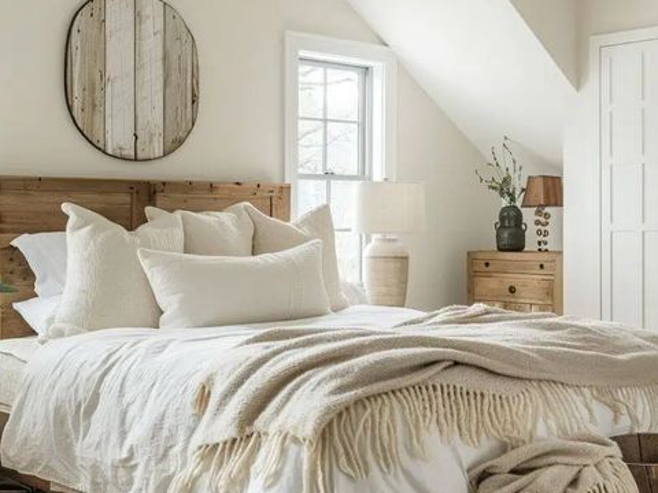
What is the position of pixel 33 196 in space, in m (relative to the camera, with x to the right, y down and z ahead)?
(-1.21, -0.20, 4.40)

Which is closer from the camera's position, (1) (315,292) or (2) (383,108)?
(1) (315,292)

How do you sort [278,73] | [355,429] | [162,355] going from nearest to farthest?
[355,429]
[162,355]
[278,73]

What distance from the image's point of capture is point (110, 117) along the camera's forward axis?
185 inches

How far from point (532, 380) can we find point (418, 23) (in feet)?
9.99

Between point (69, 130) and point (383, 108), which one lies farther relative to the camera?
point (383, 108)

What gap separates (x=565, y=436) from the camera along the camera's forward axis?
2.95 metres

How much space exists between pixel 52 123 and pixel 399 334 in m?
2.20

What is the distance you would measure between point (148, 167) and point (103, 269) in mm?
988

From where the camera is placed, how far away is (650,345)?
3.49 meters

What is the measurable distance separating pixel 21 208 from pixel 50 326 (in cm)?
61

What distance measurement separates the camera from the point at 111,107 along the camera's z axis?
15.5 ft

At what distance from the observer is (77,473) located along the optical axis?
3394 millimetres

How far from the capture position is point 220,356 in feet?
10.1

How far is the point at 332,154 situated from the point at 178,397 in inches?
116

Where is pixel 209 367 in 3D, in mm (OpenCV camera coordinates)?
(-337, 341, 3019)

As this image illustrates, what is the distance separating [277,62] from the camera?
5.37 metres

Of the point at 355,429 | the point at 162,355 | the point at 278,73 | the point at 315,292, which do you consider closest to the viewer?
the point at 355,429

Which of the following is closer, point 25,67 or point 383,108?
point 25,67

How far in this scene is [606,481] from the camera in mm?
2718

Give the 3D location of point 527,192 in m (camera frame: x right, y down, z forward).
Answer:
(1.08, -0.29, 5.89)

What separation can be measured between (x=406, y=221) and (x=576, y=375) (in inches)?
92.8

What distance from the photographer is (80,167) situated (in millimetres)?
4642
